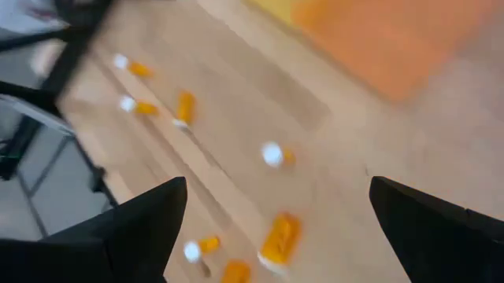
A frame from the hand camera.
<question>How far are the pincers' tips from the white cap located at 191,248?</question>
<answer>I'd put it at 31.4 centimeters.</answer>
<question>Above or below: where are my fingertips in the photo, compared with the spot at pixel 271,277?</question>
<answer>The fingertips appear above the spot at pixel 271,277 in the photo.</answer>
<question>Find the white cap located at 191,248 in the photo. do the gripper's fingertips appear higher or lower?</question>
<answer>In the photo, the gripper's fingertips appear higher than the white cap located at 191,248.</answer>
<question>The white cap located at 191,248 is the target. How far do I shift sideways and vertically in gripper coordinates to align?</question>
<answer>You'd move 10.1 centimeters left and 22.1 centimeters down.</answer>
